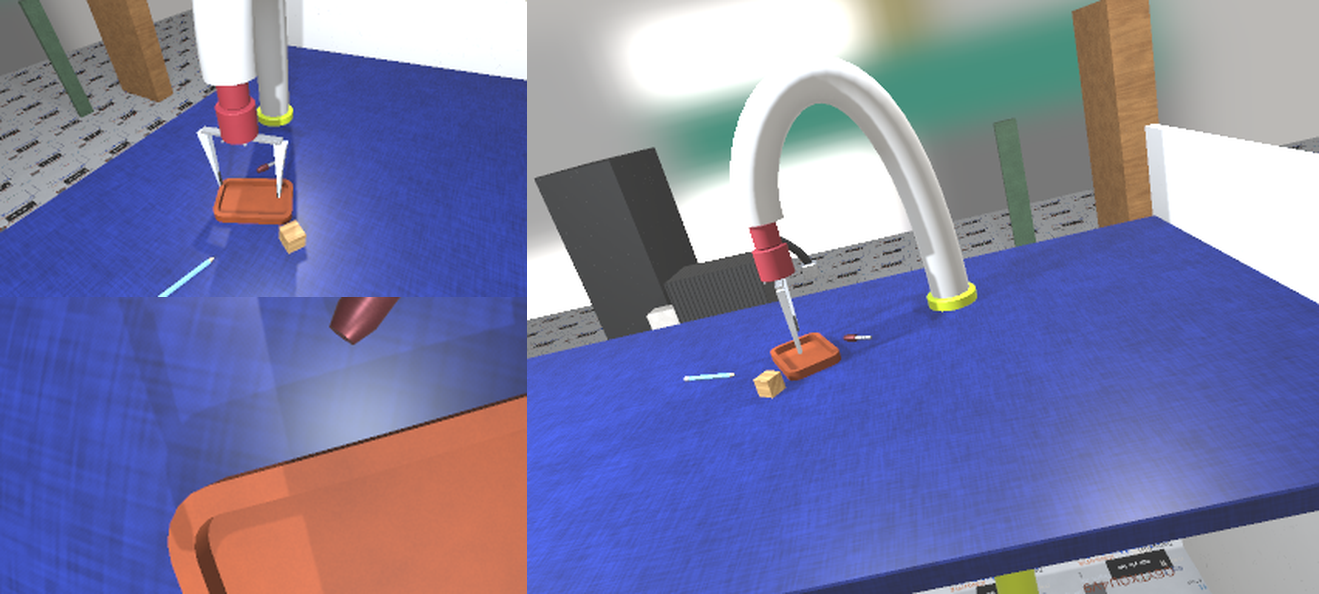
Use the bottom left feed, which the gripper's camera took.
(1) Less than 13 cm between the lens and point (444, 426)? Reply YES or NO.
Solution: YES
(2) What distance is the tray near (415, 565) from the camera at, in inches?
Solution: about 4.7 in
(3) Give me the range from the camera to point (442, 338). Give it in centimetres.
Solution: about 11.5 cm
